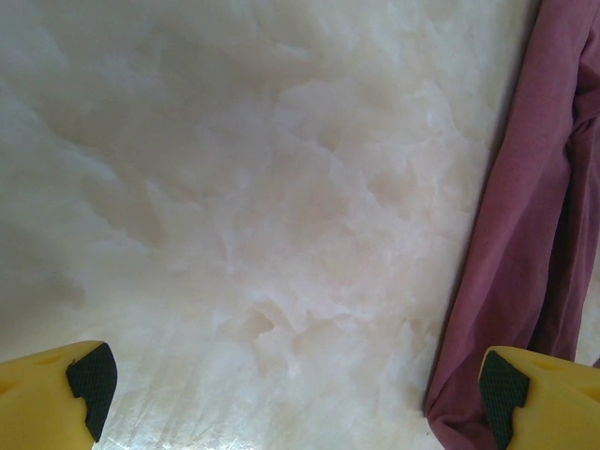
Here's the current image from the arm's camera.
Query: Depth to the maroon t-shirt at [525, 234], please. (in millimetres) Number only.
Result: 231
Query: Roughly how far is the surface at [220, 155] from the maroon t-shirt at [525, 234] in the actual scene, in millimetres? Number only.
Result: 201
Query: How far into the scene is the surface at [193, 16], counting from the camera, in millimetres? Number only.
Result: 123
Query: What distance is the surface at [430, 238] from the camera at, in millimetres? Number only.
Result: 200
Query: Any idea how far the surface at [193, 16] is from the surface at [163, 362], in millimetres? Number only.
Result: 118
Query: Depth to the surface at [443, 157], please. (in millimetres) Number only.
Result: 203
